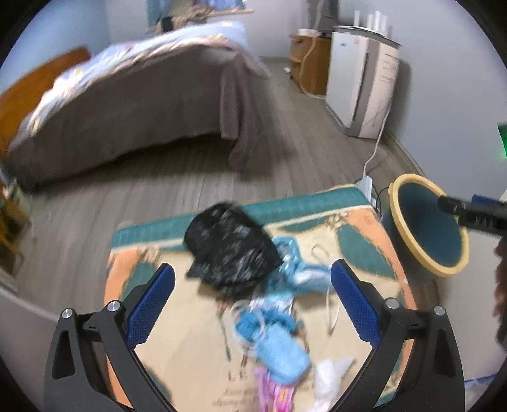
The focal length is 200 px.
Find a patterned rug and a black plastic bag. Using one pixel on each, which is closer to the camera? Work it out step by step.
Patterned rug: pixel (183, 351), depth ≈ 20.6 cm
Black plastic bag: pixel (234, 252), depth ≈ 25.7 cm
Compare the depths: 20.6 < 25.7
Closer to the camera: patterned rug
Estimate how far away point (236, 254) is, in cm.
25.5
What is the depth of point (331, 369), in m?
0.182
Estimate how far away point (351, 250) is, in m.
0.286
